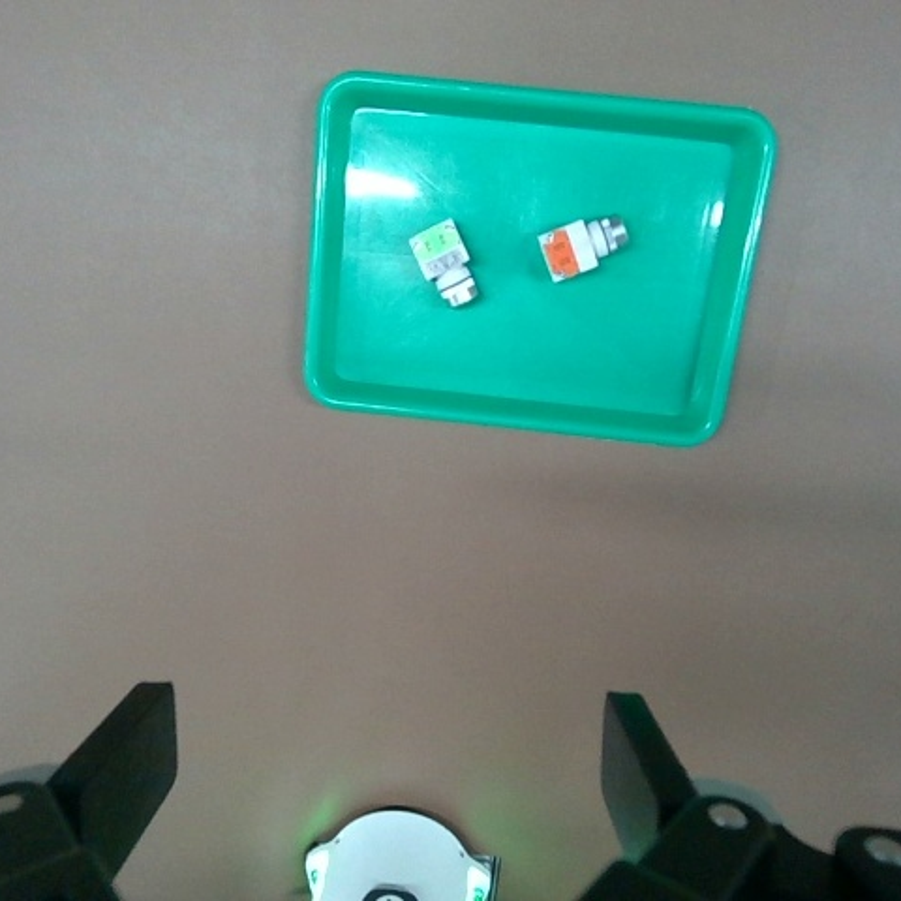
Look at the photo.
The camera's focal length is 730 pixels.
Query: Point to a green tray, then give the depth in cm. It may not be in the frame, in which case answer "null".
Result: (534, 417), 59 cm
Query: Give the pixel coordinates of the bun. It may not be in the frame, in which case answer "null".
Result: null
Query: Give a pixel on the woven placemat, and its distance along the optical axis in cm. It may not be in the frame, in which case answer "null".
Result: null
